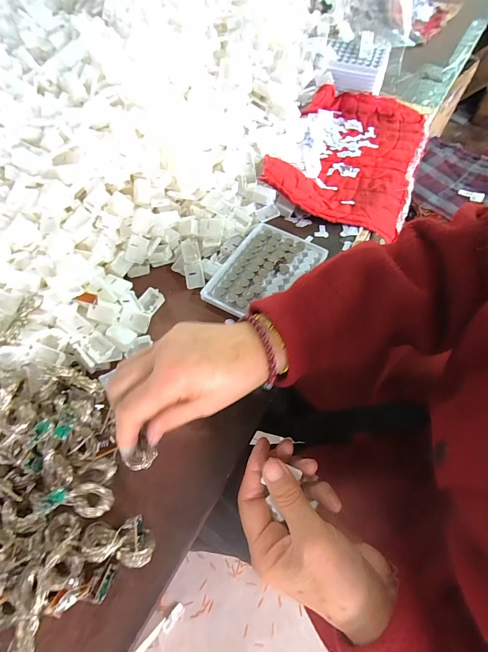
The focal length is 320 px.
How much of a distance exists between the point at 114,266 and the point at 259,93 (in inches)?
14.55

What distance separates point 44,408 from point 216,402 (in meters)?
0.151

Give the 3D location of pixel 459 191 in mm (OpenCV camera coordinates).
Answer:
(544, -336, 789)

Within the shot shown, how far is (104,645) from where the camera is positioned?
0.714 feet

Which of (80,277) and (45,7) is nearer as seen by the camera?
(80,277)

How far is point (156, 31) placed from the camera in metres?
0.456

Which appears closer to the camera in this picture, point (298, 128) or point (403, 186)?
point (403, 186)

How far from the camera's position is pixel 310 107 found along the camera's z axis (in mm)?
520

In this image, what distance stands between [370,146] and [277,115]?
0.151 metres

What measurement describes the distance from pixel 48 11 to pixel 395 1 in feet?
2.320

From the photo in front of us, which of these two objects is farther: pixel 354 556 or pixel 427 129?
pixel 427 129

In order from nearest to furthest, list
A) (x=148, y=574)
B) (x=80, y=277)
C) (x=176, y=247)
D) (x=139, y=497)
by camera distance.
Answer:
(x=148, y=574) → (x=139, y=497) → (x=80, y=277) → (x=176, y=247)

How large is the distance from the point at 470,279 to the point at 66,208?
397 millimetres

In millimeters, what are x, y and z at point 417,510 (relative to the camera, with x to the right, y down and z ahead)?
(167, 177, 297)

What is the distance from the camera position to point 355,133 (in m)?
0.518

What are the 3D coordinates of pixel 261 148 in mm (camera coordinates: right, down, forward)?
(28, -249, 459)

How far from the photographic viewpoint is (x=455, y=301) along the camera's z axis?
27.5cm

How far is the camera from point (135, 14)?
43.7 centimetres

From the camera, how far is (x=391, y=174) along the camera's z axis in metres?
0.459

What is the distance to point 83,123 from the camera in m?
0.374

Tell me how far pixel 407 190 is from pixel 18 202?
475 millimetres

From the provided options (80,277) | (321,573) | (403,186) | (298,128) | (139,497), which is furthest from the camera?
(298,128)

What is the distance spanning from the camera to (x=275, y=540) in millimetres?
221
